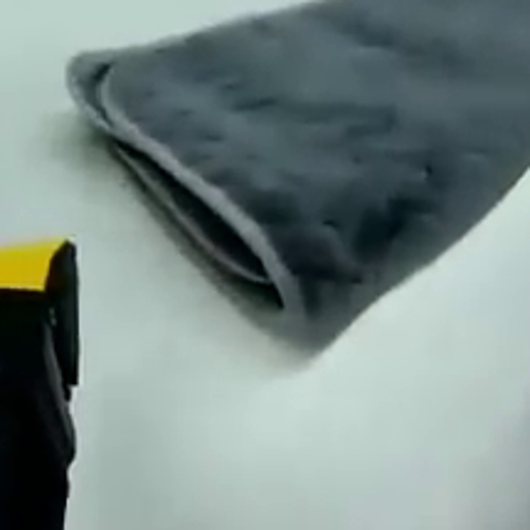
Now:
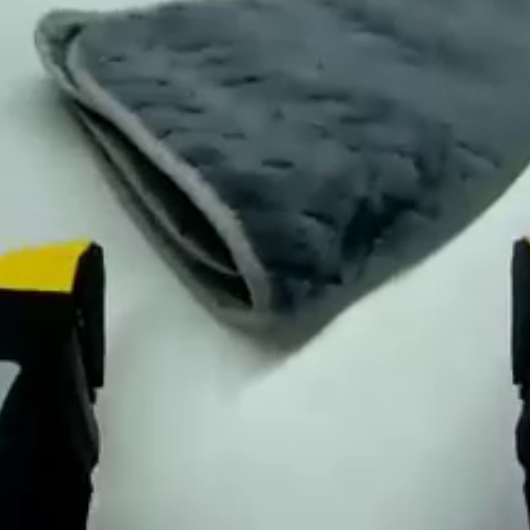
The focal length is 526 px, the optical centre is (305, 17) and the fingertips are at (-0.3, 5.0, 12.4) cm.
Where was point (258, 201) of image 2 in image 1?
[281, 215]
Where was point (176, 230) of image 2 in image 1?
[211, 247]
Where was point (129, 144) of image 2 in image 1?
[162, 172]
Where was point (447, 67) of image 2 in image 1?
[450, 72]
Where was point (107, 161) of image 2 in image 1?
[144, 190]
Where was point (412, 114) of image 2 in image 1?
[419, 121]
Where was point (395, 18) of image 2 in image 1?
[398, 29]
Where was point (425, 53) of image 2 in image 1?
[428, 60]
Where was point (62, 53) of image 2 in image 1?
[93, 92]
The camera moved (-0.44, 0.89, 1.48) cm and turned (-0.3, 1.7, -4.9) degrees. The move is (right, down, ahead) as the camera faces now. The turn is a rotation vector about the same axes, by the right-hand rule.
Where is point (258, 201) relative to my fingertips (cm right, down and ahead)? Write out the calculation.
Match in image 1: (281, 215)
Lens distortion: small
Without the rotation = (281, 215) rotated by (0.3, -1.7, 4.9) degrees = (249, 209)
Parallax in x = 249 - 258 = -9 px, too small to triangulate
Estimated depth: about 13.7 cm
Right of the camera: about -1.3 cm
Down from the camera: about 5.0 cm
Offset = (right, down, depth) - fingertips = (-1.3, 5.0, 13.7) - (-0.3, 5.0, 12.4) = (-1.0, 0.0, 1.3) cm
Between the fingers? maybe
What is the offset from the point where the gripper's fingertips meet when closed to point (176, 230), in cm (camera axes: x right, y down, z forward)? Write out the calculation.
Match in image 1: (211, 247)
Lens distortion: too large to triangulate
Estimated depth: about 14.7 cm
Right of the camera: about -3.9 cm
Down from the camera: about 6.5 cm
Offset = (right, down, depth) - fingertips = (-3.9, 6.5, 14.7) - (-0.3, 5.0, 12.4) = (-3.6, 1.5, 2.3) cm
Between the fingers? no
